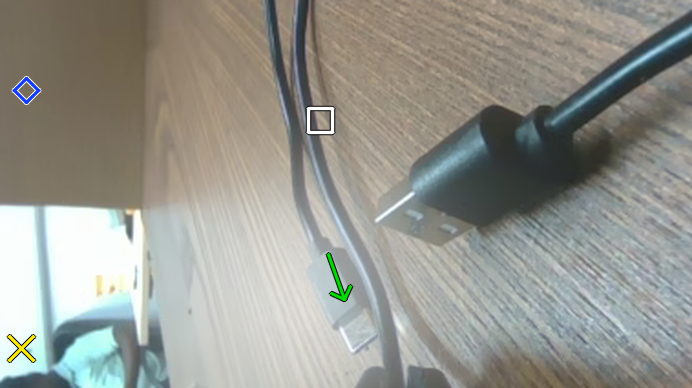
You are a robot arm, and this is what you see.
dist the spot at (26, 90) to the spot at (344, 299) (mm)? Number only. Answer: 581
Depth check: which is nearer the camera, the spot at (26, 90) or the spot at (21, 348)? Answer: spot at (26, 90)
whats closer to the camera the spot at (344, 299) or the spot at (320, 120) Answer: spot at (344, 299)
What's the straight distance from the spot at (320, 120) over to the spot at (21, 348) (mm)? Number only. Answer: 3072
